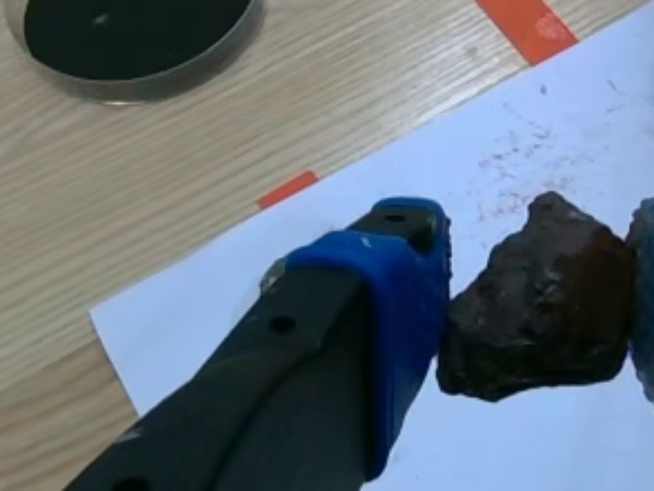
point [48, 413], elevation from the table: 0.0 centimeters
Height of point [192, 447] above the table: 16.4 centimeters
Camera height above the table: 23.8 centimeters
